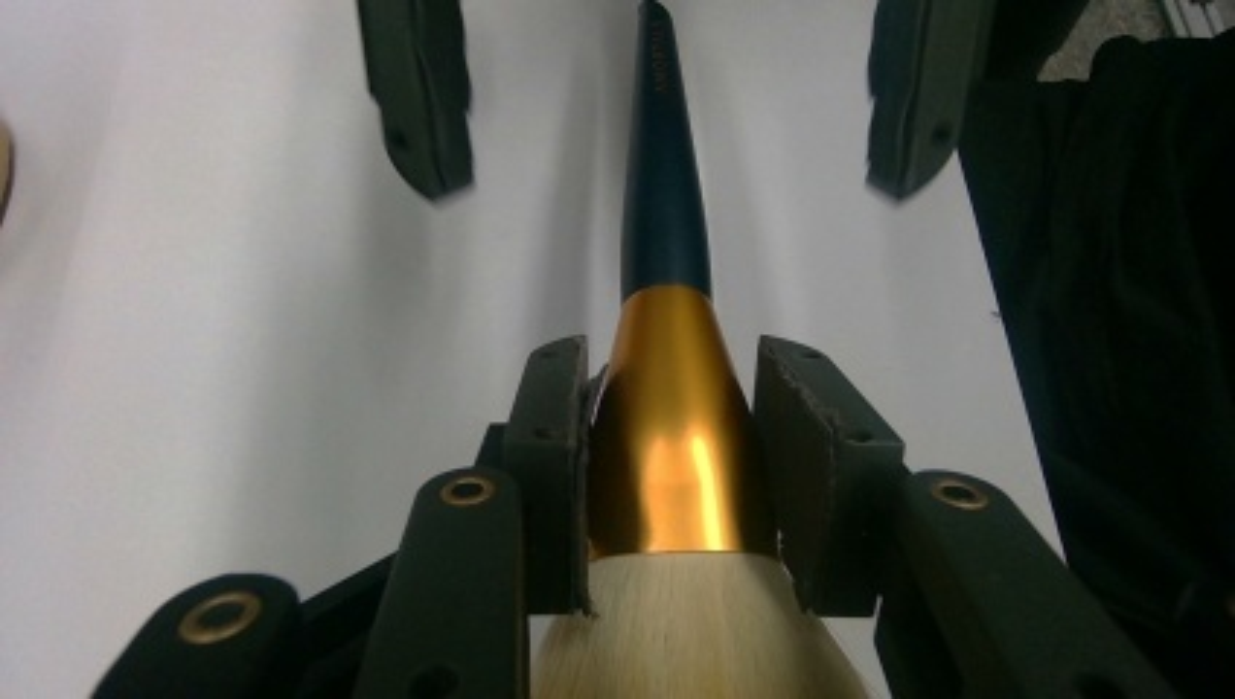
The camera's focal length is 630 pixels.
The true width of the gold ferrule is 0.8 inches.
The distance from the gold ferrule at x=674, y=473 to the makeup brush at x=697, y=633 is 0.7 inches.
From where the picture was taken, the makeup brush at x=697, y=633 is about 2.5 inches away.
